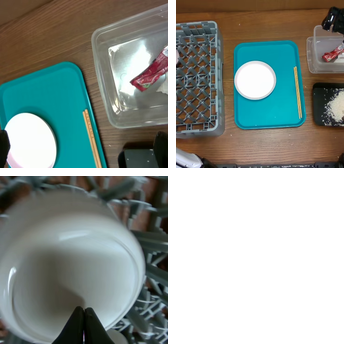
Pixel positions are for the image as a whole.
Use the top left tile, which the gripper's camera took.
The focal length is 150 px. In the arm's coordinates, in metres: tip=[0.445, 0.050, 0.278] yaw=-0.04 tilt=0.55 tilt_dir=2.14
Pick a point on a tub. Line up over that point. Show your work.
Tub: at (103, 93)
Spot straight below the gripper: (120, 100)
Offset right in the image ~ -0.021 m
Offset up in the image ~ 0.019 m
Image right, in the arm's axes = (cos(yaw), sin(yaw)) = (cos(-0.04), sin(-0.04)) = (0.999, -0.040)
Image up, in the arm's axes = (-sin(yaw), cos(yaw)) = (0.040, 0.999)
Move = offset right * image right + offset up * image up = -0.021 * (0.999, -0.040) + 0.019 * (0.040, 0.999) = (-0.020, 0.020) m
New position = tip + move = (0.445, 0.050) + (-0.020, 0.020) = (0.425, 0.070) m
Distance to move = sqrt((-0.020)**2 + 0.020**2) = 0.028 m
Lined up before moving (within 0.02 m)? 0.028 >= 0.02, so no
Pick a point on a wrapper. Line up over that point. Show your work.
Wrapper: at (158, 65)
Spot straight below the gripper: (120, 100)
Offset right in the image ~ 0.081 m
Offset up in the image ~ 0.077 m
Image right, in the arm's axes = (cos(yaw), sin(yaw)) = (cos(-0.04), sin(-0.04)) = (0.999, -0.040)
Image up, in the arm's axes = (-sin(yaw), cos(yaw)) = (0.040, 0.999)
Move = offset right * image right + offset up * image up = 0.081 * (0.999, -0.040) + 0.077 * (0.040, 0.999) = (0.084, 0.074) m
New position = tip + move = (0.445, 0.050) + (0.084, 0.074) = (0.529, 0.124) m
Distance to move = sqrt(0.084**2 + 0.074**2) = 0.112 m
Lined up before moving (within 0.02 m)? 0.112 >= 0.02, so no
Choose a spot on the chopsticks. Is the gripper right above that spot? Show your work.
Chopsticks: at (90, 135)
Spot straight below the gripper: (120, 100)
Offset right in the image ~ -0.070 m
Offset up in the image ~ -0.092 m
Image right, in the arm's axes = (cos(yaw), sin(yaw)) = (cos(-0.04), sin(-0.04)) = (0.999, -0.040)
Image up, in the arm's axes = (-sin(yaw), cos(yaw)) = (0.040, 0.999)
Move = offset right * image right + offset up * image up = -0.070 * (0.999, -0.040) + (-0.092) * (0.040, 0.999) = (-0.074, -0.089) m
New position = tip + move = (0.445, 0.050) + (-0.074, -0.089) = (0.371, -0.039) m
Distance to move = sqrt((-0.074)**2 + (-0.089)**2) = 0.116 m
Lined up (within 0.02 m)? 0.116 >= 0.02, so no
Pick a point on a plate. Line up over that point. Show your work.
Plate: at (30, 139)
Spot straight below the gripper: (120, 100)
Offset right in the image ~ -0.257 m
Offset up in the image ~ -0.129 m
Image right, in the arm's axes = (cos(yaw), sin(yaw)) = (cos(-0.04), sin(-0.04)) = (0.999, -0.040)
Image up, in the arm's axes = (-sin(yaw), cos(yaw)) = (0.040, 0.999)
Move = offset right * image right + offset up * image up = -0.257 * (0.999, -0.040) + (-0.129) * (0.040, 0.999) = (-0.262, -0.119) m
New position = tip + move = (0.445, 0.050) + (-0.262, -0.119) = (0.183, -0.069) m
Distance to move = sqrt((-0.262)**2 + (-0.119)**2) = 0.288 m
Lined up before moving (within 0.02 m)? 0.288 >= 0.02, so no
